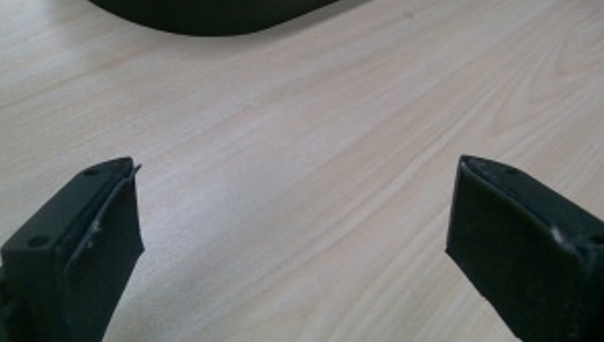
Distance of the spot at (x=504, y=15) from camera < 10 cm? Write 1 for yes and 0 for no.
0

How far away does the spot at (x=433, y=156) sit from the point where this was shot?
The spot at (x=433, y=156) sits about 21.0 cm away.

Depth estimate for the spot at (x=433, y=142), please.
21.5 cm from the camera.

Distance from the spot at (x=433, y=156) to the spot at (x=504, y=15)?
14.5 cm or so.

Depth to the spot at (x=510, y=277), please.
8.5 cm.

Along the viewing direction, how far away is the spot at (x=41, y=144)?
Somewhere near 14.6 cm.

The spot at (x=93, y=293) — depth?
Its depth is about 7.3 cm.

